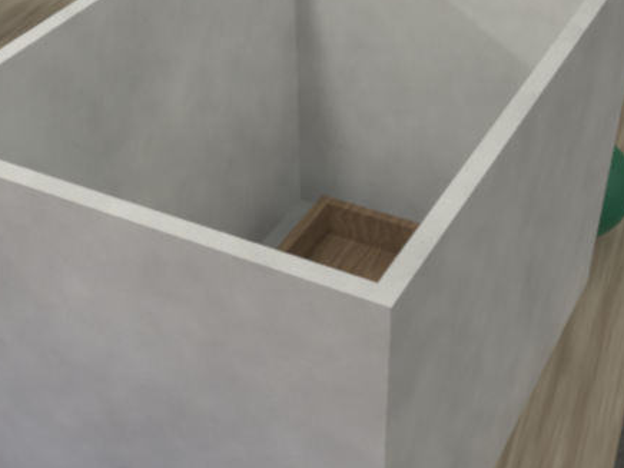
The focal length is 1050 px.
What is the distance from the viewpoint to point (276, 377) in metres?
0.332

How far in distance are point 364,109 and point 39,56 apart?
251mm

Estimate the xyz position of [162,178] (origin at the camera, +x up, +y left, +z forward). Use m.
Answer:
(0.028, 0.076, 0.533)

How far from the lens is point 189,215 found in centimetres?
56.9

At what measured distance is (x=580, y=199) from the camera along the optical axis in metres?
0.523

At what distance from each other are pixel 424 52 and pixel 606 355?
19.7 centimetres

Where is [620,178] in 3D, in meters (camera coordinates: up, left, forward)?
(0.033, -0.183, 0.624)

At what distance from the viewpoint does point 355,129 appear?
64.2cm

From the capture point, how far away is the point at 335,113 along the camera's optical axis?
642 millimetres

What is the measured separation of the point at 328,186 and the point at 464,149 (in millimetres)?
105

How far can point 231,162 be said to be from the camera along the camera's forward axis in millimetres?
595

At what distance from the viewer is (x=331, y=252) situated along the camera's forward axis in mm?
648

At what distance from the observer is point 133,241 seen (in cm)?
32.8

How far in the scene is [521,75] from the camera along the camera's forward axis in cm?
56.6

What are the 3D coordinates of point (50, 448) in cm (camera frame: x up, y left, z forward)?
(-8.9, 10.9, 43.3)
